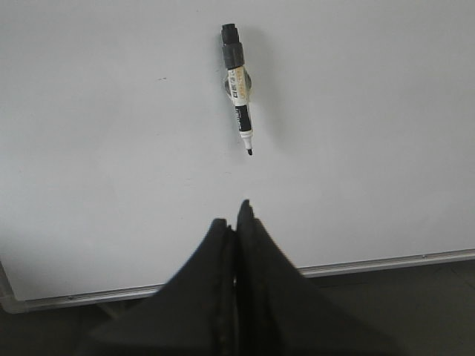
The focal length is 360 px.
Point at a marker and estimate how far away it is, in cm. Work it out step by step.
Location: (238, 83)
Endpoints: (233, 23), (241, 136)
Size in the image = √((241 − 233)² + (136 − 23)²) = 113 px
Physical size ≈ 11.3 cm
Distance = focal length × physical size / size in the image = 360 × 11.3 / 113 = 36.0 cm
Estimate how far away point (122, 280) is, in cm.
48.7
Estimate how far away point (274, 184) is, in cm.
45.0
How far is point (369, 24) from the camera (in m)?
0.383
